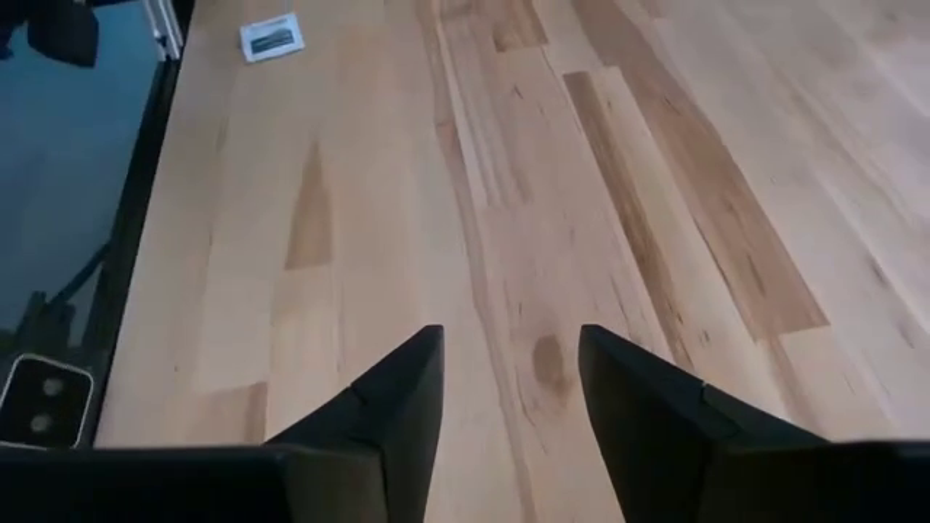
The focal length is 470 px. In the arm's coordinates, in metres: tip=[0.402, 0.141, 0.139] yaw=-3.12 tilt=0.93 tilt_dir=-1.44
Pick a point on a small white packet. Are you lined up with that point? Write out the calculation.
Small white packet: pixel (272, 38)
Going straight down, the gripper lands at: (536, 455)
Error right in the image ≈ -0.206 m
Error up in the image ≈ 0.344 m
Image right, in the arm's axes = (cos(yaw), sin(yaw)) = (cos(-3.12), sin(-3.12)) = (-1.000, -0.022)
Image up, in the arm's axes = (-sin(yaw), cos(yaw)) = (0.022, -1.000)
Move = error right * image right + error up * image up = -0.206 * (-1.000, -0.022) + 0.344 * (0.022, -1.000) = (0.214, -0.339) m
New position = tip + move = (0.402, 0.141) + (0.214, -0.339) = (0.616, -0.198) m
Length of the move = sqrt(0.214^2 + (-0.339)^2) = 0.401 m
Lined up (within 0.02 m)? 0.401 >= 0.02, so no
